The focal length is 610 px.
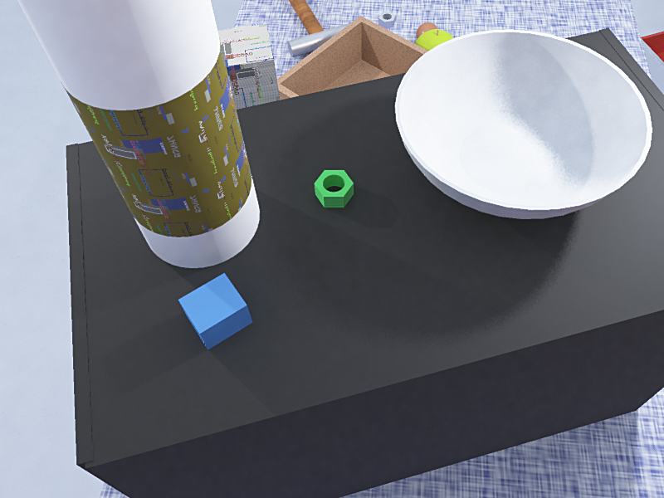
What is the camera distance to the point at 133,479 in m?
0.404

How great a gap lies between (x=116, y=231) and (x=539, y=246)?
313mm

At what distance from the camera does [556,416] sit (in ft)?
1.918

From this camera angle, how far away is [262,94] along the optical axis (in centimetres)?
74.5

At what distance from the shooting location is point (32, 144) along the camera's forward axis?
6.037 feet

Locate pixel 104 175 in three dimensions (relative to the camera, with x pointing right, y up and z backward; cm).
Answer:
(-18.4, 5.9, -48.9)

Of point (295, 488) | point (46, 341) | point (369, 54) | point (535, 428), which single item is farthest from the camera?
point (46, 341)

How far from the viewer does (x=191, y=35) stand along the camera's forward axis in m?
0.295

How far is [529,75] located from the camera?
1.621ft

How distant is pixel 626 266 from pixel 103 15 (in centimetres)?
36.3

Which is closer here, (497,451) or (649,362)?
(649,362)

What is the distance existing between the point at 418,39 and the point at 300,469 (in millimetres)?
690

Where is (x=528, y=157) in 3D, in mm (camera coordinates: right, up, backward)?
(154, 72, -477)

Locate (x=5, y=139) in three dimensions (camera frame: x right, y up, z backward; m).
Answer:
(-0.999, 0.334, -1.854)

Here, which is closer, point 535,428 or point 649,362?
point 649,362

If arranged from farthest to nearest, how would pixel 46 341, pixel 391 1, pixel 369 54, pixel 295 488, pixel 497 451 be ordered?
pixel 46 341, pixel 391 1, pixel 369 54, pixel 497 451, pixel 295 488

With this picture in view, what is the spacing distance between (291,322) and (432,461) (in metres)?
0.284

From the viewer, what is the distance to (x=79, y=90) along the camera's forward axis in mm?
304

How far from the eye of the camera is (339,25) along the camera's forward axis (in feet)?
3.439

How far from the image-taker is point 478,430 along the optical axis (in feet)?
1.797

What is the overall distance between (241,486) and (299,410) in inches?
6.12

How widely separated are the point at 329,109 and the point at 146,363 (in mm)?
259

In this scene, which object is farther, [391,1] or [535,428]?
[391,1]
